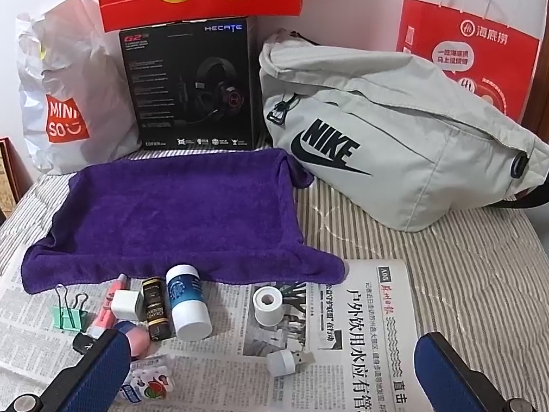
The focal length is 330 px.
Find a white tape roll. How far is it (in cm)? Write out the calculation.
Pixel: (267, 298)
Endpoints: (266, 286), (271, 326)
Span in pixels = √((271 - 266)² + (326 - 286)²) = 40 px
Physical span ≈ 4.0 cm
Depth = focal length · physical span / span in pixels = 330 · 4.0 / 40 = 33.0 cm
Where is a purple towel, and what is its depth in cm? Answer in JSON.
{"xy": [222, 214], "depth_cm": 44.3}
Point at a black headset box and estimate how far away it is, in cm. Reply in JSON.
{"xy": [191, 74], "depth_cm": 47.0}
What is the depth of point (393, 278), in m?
0.352
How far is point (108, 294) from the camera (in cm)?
34.4
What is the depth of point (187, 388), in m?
0.280
